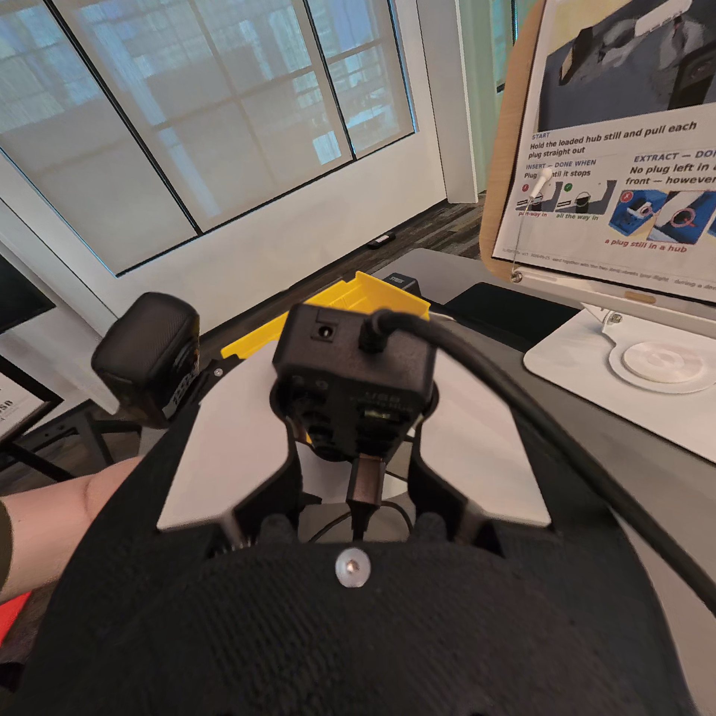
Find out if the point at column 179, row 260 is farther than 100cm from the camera Yes
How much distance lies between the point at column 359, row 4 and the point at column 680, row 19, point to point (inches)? 132.7in
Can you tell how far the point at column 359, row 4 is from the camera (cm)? 235.9cm
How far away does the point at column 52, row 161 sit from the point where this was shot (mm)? 1927mm
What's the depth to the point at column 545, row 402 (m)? 0.344m
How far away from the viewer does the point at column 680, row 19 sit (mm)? 184mm
